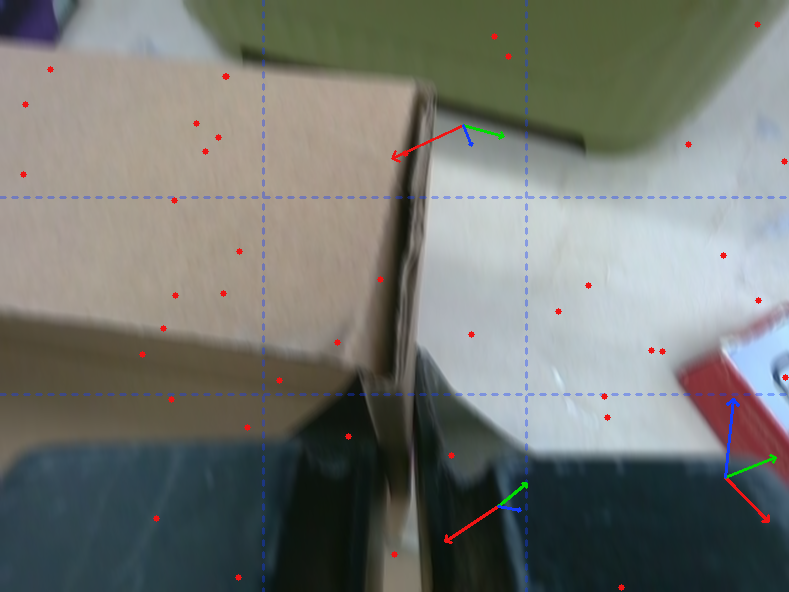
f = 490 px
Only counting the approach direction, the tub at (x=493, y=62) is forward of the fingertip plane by 17.0 cm.
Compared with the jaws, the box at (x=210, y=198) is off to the left.
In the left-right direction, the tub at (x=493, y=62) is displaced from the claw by 4.7 cm to the right.
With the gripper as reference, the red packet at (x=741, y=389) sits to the right.
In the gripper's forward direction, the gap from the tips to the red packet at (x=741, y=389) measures 2.1 cm.
